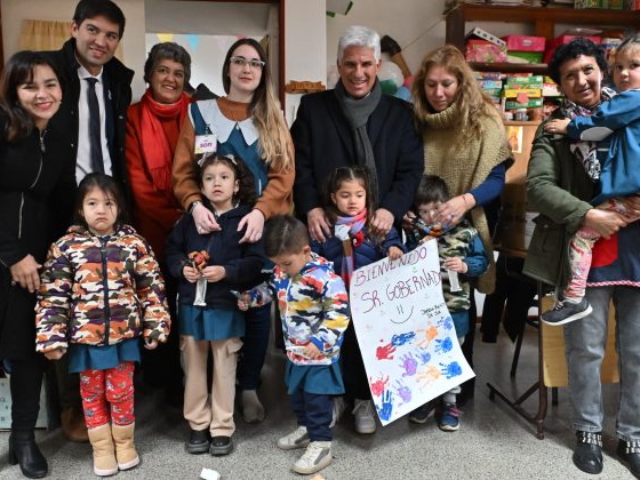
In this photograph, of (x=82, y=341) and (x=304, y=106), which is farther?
(x=304, y=106)

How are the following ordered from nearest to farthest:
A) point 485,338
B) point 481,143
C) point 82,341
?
point 82,341, point 481,143, point 485,338

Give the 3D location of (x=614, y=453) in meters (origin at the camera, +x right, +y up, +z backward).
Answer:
(1.08, -0.78, -2.13)

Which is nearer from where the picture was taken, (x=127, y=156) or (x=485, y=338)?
(x=127, y=156)

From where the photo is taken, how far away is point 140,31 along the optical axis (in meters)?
3.67

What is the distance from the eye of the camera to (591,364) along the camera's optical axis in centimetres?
202

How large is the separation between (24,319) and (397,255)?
4.19ft

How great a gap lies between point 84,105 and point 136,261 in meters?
0.66

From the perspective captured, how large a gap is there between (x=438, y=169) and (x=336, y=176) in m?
0.49

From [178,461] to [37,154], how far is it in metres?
1.17

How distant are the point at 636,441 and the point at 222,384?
1455 mm

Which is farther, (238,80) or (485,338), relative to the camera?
(485,338)

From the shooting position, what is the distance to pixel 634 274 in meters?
1.88

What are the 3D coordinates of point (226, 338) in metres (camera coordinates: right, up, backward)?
(-0.33, -0.35, -2.06)

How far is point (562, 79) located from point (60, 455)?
90.3 inches

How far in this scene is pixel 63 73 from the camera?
201 cm

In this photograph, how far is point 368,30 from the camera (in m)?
2.21

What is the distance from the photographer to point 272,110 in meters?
2.17

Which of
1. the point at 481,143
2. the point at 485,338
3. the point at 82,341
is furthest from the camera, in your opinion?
the point at 485,338

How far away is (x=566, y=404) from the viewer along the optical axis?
103 inches

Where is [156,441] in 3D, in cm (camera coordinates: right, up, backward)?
(-64, -78, -224)

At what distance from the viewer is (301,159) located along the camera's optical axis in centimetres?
230

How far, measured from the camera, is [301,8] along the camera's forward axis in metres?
3.91
